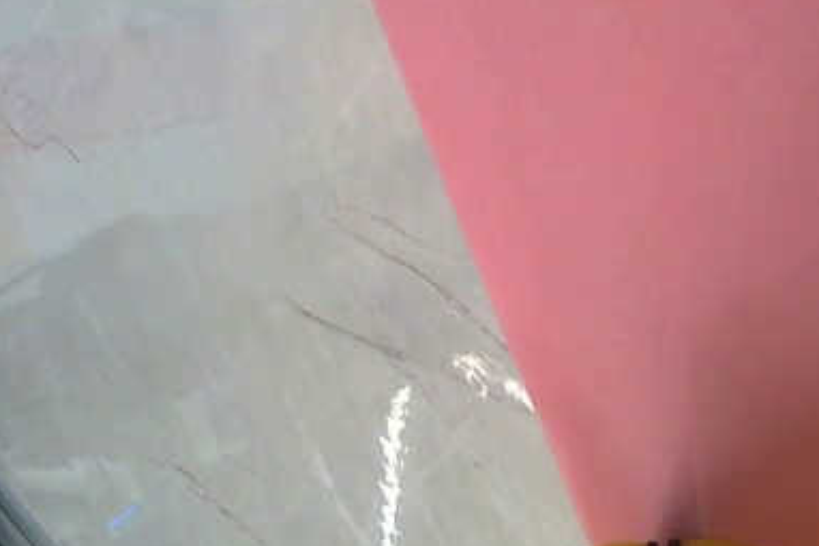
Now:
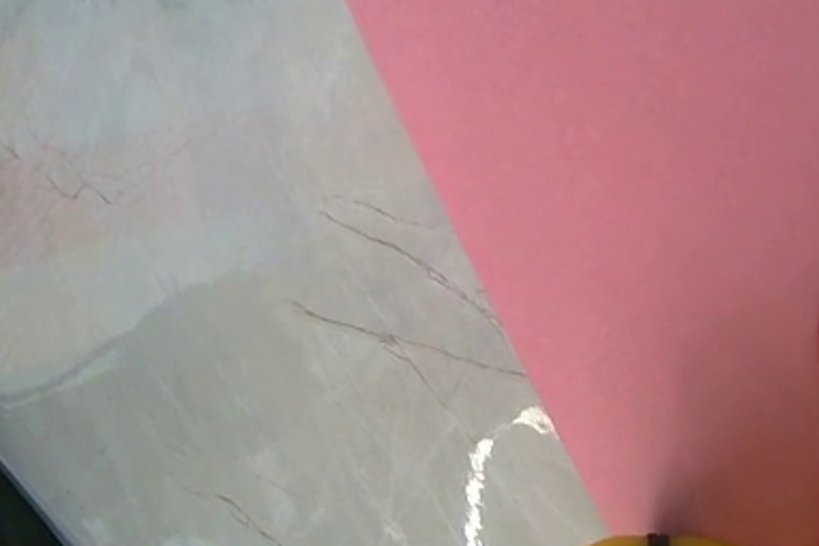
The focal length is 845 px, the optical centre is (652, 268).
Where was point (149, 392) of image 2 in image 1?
[105, 355]
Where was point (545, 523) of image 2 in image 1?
out of view
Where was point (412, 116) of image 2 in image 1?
[452, 148]
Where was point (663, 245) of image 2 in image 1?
[718, 328]
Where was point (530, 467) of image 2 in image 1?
[537, 501]
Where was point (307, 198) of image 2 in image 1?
[318, 202]
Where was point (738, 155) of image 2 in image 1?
[813, 261]
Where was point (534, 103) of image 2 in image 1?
[595, 167]
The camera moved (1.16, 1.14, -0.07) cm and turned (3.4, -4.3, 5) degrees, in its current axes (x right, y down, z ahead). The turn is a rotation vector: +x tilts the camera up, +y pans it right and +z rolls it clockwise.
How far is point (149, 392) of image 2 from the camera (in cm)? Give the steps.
In image 1: (105, 355)
Lens distortion: small
With the camera's turn undone = (105, 355) rotated by (-3.4, 4.3, -5) degrees = (198, 444)
Disparity in y = 444 − 392 = 52 px
Pixels from centre = 444 − 268 = 176 px
Depth = (focal length × move down − pixels from centre × move ahead) ÷ disparity = (845 × 1.14 − 176 × (-0.07)) ÷ 52 = (963.3 − (-12.32)) ÷ 52 = 975.62 ÷ 52 = 18.8 cm
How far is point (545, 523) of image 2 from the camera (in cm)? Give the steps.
In image 1: out of view, so can't triangulate
Estimated depth ≈ 10.7 cm
